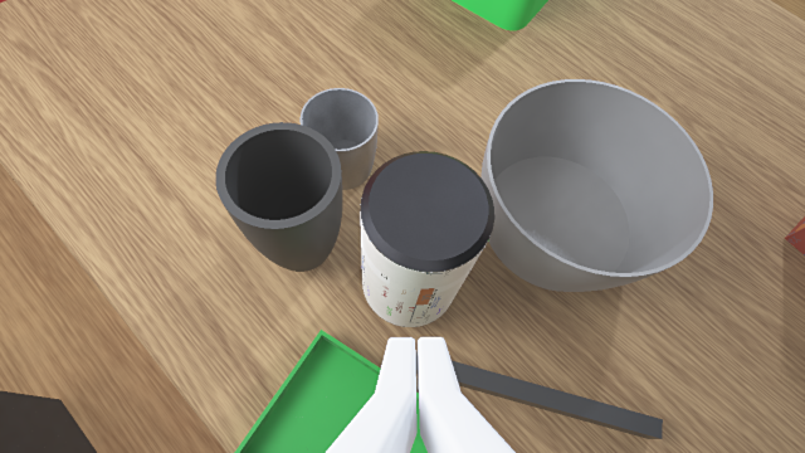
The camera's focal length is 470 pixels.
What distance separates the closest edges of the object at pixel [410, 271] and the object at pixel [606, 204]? 2.1 cm
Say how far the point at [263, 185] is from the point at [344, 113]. 9.0 cm
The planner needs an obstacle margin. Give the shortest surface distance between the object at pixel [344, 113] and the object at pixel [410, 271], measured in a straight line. 5.0 cm
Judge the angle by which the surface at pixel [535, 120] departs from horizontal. 80°
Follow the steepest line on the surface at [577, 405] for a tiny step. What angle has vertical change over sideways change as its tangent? 0°
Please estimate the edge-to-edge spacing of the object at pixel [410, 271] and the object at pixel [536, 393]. 1.8 cm
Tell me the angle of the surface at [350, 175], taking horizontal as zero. 86°
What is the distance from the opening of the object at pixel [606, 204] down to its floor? 7.3 cm
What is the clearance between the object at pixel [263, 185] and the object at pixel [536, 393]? 8.6 cm
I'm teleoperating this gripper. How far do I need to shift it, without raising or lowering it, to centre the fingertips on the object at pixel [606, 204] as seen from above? 18.6 cm
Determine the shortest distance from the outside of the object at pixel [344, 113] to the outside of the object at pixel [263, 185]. 1.5 cm
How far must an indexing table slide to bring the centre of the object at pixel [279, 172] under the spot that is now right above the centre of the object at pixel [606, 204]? 19.3 cm
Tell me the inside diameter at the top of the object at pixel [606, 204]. 13.9 cm
